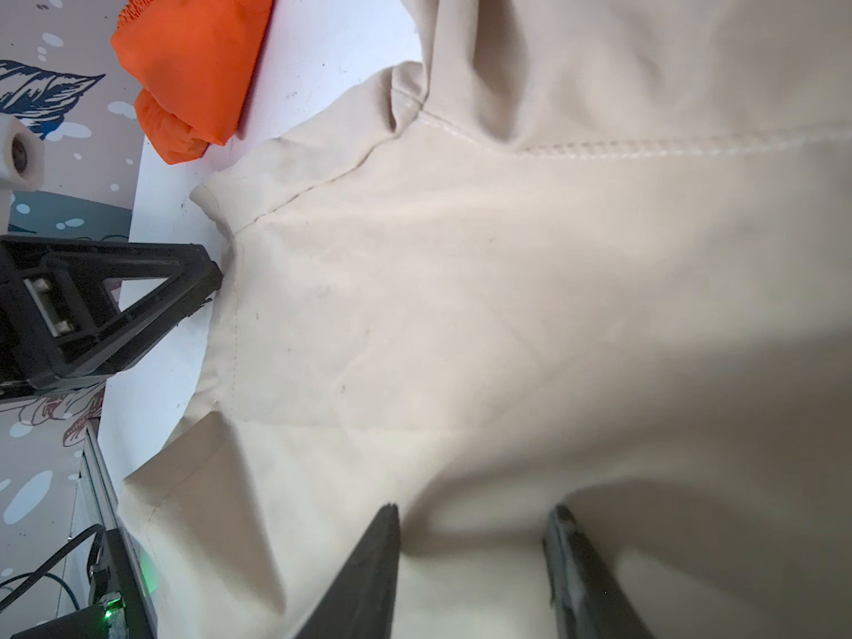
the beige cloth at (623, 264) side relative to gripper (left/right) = Right.
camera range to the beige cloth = 8 centimetres.
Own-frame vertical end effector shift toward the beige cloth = Up.
